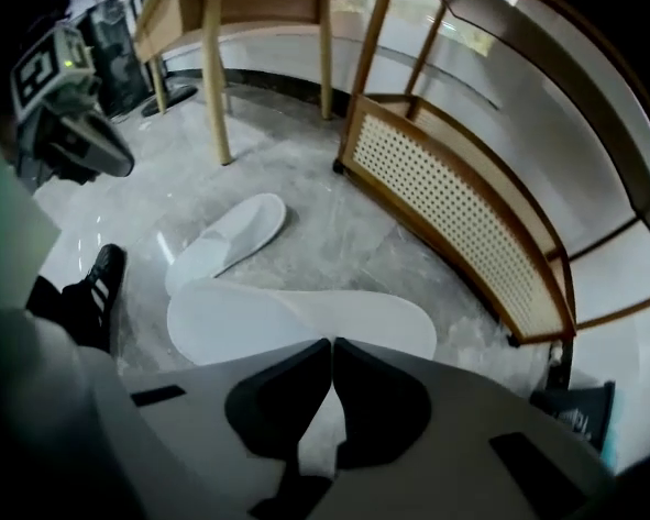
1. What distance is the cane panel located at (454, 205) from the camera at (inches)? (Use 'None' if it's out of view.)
Estimated at 8.9 inches.
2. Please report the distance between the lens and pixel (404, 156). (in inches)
9.5 inches or so.
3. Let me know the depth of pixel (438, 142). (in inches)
Estimated at 7.3 inches.
